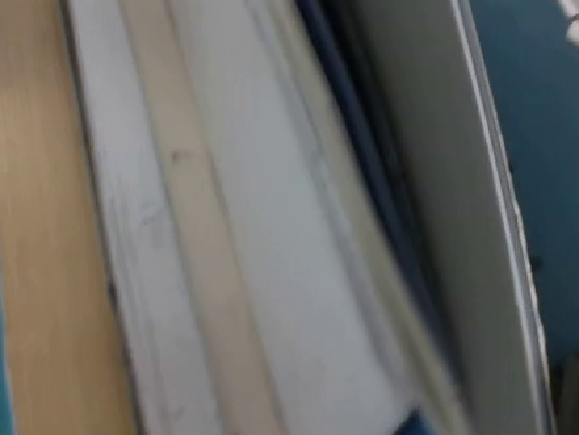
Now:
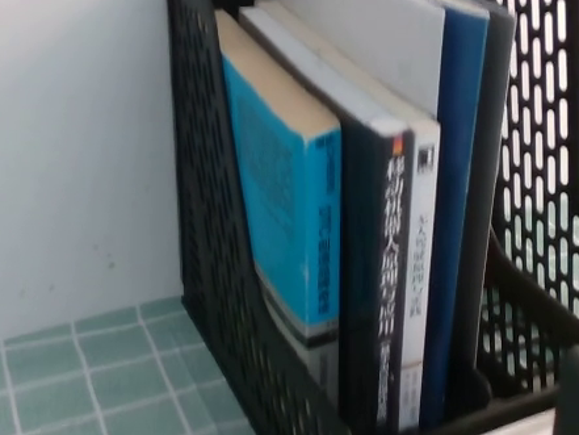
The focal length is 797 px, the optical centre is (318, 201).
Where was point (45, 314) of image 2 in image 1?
out of view
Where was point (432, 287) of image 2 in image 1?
out of view
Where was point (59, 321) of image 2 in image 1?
out of view
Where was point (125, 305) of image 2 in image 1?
out of view
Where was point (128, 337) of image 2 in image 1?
out of view
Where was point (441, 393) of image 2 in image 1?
out of view
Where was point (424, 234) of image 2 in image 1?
out of view
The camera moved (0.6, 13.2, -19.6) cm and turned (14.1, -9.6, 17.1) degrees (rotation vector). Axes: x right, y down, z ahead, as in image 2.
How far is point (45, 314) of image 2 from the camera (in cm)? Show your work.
Match in image 1: out of view, so can't triangulate
Depth by eye ≈ 59.4 cm
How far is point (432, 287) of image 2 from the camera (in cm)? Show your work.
Match in image 1: out of view, so can't triangulate
Depth by eye ≈ 39.6 cm
